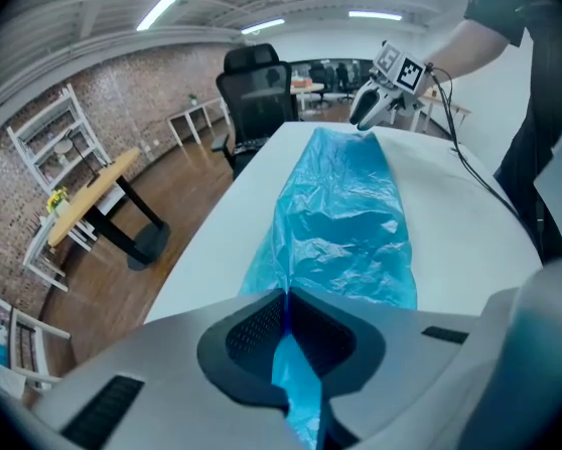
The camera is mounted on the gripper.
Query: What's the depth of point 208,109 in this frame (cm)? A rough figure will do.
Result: 324
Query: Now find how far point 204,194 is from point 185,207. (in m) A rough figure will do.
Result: 0.25
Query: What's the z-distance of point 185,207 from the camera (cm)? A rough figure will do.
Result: 147
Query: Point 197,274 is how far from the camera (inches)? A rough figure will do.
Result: 6
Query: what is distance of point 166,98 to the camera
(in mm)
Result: 2171
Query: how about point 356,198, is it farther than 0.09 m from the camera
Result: Yes
